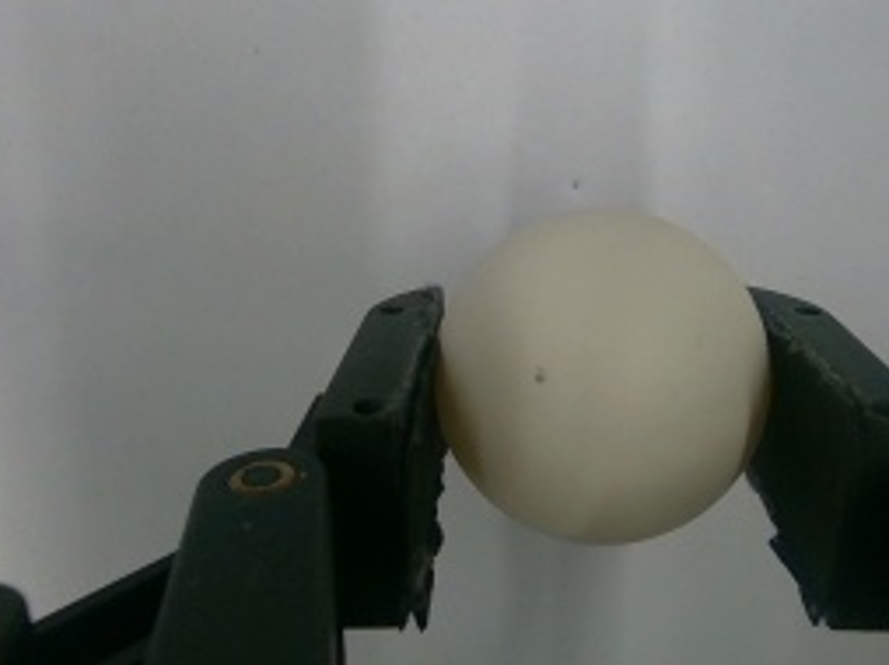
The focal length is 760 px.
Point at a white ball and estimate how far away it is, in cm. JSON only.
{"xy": [603, 376], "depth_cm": 7.1}
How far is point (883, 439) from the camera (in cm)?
6.7
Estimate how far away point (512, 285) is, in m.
0.077
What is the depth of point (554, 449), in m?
0.072
